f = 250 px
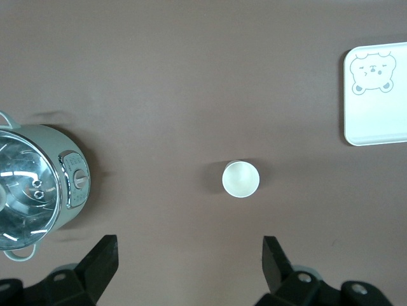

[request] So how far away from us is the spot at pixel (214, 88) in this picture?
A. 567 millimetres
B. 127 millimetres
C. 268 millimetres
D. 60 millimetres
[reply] A. 567 millimetres
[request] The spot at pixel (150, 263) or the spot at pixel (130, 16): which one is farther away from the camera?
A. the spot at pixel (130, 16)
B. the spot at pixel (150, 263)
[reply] B. the spot at pixel (150, 263)
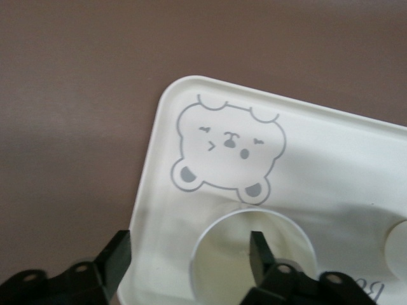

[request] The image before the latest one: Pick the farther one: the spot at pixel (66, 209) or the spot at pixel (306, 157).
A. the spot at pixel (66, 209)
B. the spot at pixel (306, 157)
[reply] B. the spot at pixel (306, 157)
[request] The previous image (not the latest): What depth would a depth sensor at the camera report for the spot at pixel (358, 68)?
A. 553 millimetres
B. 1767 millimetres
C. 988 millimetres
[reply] A. 553 millimetres
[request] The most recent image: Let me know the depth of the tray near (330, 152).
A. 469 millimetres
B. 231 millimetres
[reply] B. 231 millimetres
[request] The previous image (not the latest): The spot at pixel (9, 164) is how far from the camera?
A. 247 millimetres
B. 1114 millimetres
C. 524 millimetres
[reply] C. 524 millimetres
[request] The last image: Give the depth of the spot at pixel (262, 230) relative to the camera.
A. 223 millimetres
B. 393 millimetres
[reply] A. 223 millimetres
